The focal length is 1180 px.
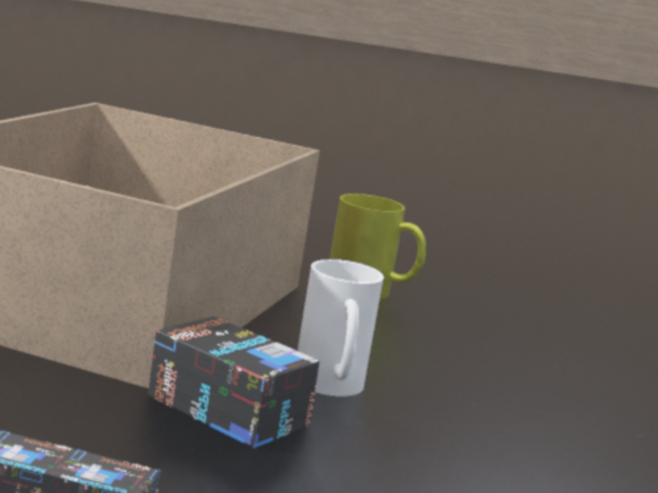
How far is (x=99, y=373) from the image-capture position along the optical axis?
42.55 inches

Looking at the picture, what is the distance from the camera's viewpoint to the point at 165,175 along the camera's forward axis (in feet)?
4.777

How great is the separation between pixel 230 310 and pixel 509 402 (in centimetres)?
29.6

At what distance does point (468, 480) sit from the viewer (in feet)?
3.260

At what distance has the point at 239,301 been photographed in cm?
123.8

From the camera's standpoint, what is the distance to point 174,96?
8.801 ft

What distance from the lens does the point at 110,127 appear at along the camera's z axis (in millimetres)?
1465

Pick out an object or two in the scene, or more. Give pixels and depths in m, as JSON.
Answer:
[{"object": "box", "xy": [25, 477], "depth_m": 0.807}]

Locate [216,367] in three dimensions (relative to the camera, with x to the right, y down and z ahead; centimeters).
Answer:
(-9.5, 10.2, 99.7)

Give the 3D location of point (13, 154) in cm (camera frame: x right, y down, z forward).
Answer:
(-35.1, -10.2, 130.2)

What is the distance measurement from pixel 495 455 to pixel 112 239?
389mm

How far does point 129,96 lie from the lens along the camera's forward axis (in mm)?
2588

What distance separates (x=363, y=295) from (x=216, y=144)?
403mm

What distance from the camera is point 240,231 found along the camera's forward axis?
3.910 feet
